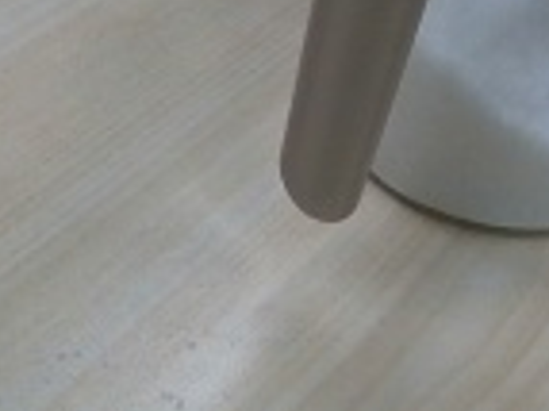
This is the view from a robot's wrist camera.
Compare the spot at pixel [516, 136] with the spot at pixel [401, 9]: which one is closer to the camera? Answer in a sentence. Of the spot at pixel [401, 9] and the spot at pixel [516, 136], the one nearer the lens is the spot at pixel [401, 9].
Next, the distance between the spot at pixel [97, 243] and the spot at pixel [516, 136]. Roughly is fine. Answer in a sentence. A straight line from the spot at pixel [97, 243] to the spot at pixel [516, 136] would be 4 inches long.
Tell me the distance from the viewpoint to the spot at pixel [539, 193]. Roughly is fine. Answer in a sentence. From where the picture was taken, the spot at pixel [539, 193] is about 7 inches away.
